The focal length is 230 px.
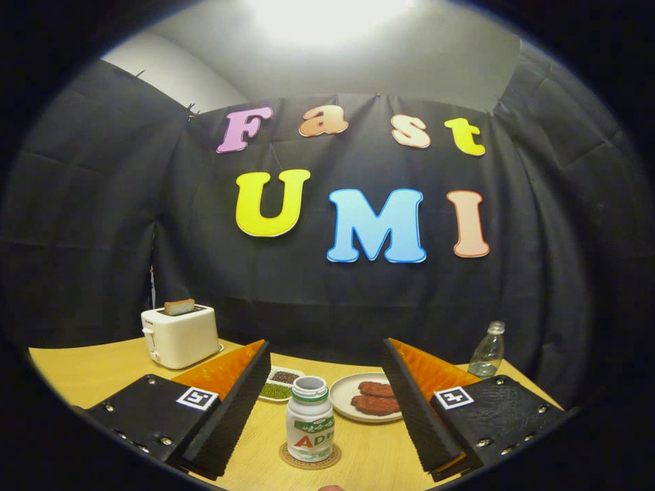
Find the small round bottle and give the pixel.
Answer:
(309, 420)

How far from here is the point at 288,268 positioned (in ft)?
2.603

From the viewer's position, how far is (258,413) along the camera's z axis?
295mm

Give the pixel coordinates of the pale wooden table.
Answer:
[89, 373]

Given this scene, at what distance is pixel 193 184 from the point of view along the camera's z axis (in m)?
0.949

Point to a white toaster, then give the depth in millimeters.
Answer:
[180, 336], 452 millimeters

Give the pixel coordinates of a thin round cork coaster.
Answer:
[310, 466]

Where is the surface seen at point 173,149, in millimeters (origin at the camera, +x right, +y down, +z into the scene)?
(-902, -663, 992)

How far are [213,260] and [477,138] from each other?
4.369 feet

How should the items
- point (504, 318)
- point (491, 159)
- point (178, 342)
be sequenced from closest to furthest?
point (178, 342) < point (504, 318) < point (491, 159)

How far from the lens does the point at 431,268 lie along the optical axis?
2.323 feet

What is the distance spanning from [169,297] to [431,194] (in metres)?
1.245

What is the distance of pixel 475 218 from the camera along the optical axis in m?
0.708

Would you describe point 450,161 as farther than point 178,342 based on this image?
Yes

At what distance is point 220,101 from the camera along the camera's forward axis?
4.095ft

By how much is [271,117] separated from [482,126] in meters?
1.055

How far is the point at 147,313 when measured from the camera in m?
0.434

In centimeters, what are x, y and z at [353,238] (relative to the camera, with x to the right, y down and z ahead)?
(8.9, -2.8, 77.4)

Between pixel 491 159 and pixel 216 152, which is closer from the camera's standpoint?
pixel 491 159

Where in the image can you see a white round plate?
(343, 394)

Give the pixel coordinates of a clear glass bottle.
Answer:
(488, 352)

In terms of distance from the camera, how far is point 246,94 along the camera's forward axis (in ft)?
4.637

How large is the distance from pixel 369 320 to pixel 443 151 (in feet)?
2.665
